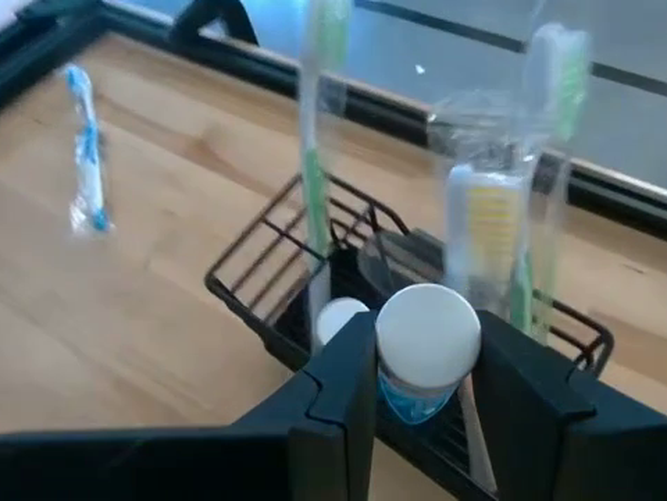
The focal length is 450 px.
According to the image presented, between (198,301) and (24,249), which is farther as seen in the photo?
(24,249)

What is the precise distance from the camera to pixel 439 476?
8.60 inches

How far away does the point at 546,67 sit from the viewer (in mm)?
121

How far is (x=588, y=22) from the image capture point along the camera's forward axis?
1605 millimetres

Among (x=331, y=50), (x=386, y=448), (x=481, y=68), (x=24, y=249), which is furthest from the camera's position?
(x=481, y=68)

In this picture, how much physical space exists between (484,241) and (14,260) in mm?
355

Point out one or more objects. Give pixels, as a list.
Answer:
- basket (349, 279)

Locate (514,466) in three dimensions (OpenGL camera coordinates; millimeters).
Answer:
(30, -36, -72)

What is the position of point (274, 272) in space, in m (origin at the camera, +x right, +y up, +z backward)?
(-0.039, -0.015, -0.312)

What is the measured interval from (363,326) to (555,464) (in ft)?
0.151

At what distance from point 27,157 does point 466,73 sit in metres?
1.576

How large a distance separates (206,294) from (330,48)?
0.622 feet

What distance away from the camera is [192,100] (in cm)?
41.6

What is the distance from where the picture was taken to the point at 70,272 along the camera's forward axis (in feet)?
1.115

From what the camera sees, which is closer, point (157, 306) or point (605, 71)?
point (157, 306)

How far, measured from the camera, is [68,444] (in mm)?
37

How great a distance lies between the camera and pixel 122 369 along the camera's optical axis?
294 mm

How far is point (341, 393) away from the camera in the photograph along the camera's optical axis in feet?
0.218
